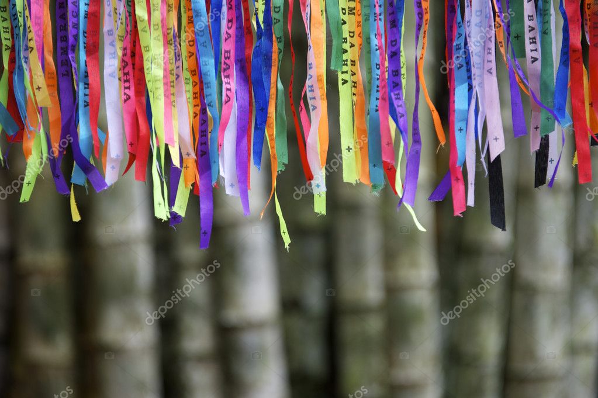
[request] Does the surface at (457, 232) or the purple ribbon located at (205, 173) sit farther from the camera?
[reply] The surface at (457, 232).
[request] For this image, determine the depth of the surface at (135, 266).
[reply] Roughly 0.643 metres.
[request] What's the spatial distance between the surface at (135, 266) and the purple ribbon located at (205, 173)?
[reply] Roughly 0.103 metres.
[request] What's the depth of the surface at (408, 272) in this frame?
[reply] Roughly 0.669 metres.
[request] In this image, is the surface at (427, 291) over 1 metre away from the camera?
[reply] No.
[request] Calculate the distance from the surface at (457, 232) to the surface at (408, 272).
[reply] Roughly 0.060 metres.
